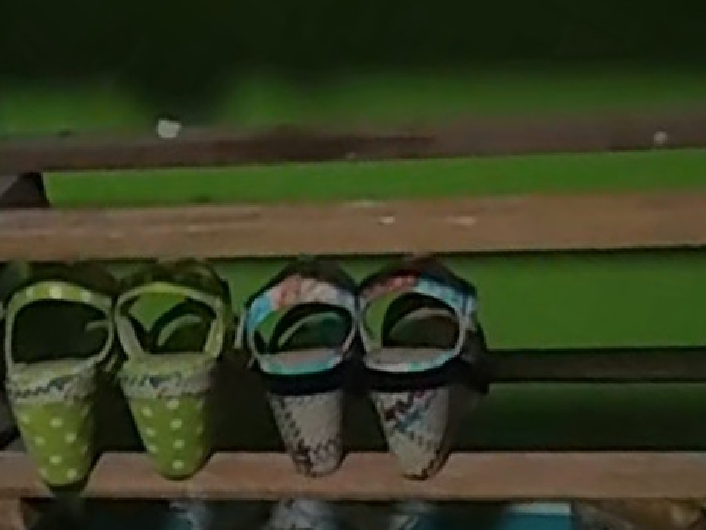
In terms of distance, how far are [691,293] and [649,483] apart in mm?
262

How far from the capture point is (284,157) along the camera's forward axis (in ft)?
3.026

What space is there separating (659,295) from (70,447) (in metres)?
0.512

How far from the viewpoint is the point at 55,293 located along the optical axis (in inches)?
32.70

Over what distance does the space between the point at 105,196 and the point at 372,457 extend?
0.319 meters

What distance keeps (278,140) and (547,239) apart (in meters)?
0.252

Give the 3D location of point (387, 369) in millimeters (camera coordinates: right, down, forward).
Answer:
(23, 70, 793)

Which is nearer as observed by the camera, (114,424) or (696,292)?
(114,424)

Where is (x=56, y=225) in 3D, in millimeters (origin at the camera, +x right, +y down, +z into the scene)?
(-196, -26, 794)

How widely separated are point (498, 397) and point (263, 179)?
27.1 centimetres

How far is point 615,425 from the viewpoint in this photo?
1034 millimetres

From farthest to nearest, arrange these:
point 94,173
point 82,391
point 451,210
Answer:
point 94,173 > point 82,391 > point 451,210

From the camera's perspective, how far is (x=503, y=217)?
0.748 meters

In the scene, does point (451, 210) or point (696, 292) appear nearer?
point (451, 210)

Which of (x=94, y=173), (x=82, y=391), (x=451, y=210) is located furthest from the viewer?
(x=94, y=173)

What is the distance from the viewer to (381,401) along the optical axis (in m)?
0.801

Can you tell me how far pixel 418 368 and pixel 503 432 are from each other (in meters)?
0.278

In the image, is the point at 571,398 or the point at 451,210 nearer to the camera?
the point at 451,210

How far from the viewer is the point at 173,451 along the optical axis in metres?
0.844

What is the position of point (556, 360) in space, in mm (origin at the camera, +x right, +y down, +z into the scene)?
(169, 80, 989)

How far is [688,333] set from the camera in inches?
42.55

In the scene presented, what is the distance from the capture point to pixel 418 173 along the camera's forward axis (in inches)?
35.77

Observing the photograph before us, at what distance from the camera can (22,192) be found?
3.292ft
